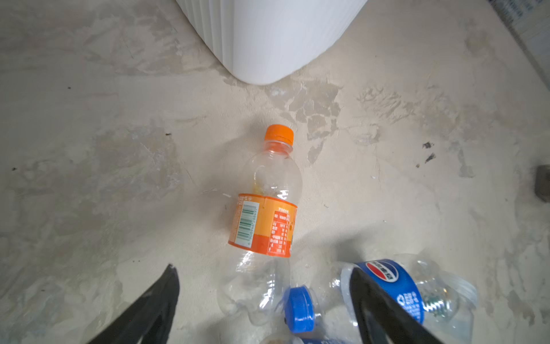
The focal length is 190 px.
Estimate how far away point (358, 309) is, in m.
0.089
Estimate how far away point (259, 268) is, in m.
0.150
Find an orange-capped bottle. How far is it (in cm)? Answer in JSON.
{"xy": [255, 274], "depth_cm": 14.9}
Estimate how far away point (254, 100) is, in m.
0.239
